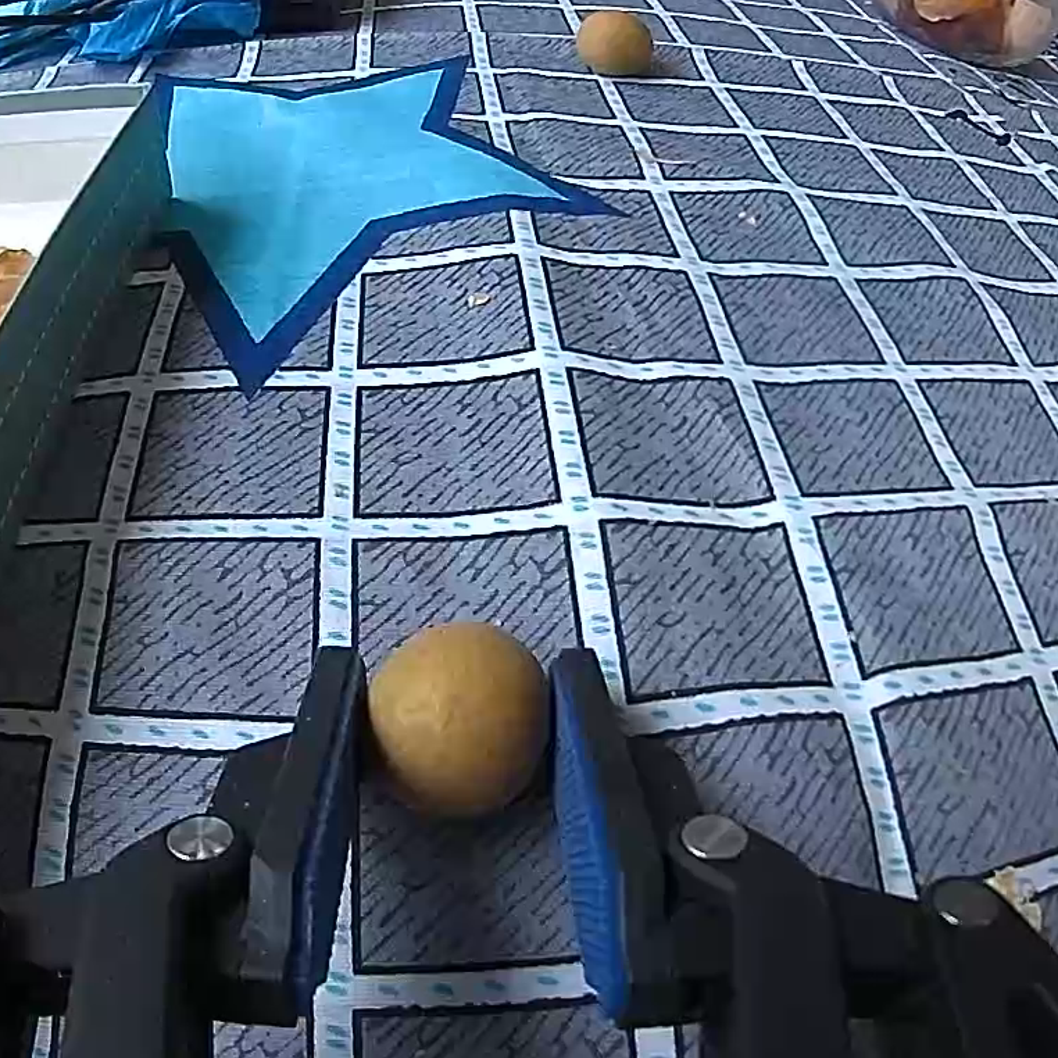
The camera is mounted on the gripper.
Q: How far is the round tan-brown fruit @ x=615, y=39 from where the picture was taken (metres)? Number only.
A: 0.268
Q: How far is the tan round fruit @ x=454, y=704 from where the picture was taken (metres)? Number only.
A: 0.105
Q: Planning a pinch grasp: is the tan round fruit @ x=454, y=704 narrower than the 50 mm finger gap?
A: yes
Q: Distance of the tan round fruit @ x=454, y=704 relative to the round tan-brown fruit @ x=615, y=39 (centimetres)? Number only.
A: 24.8
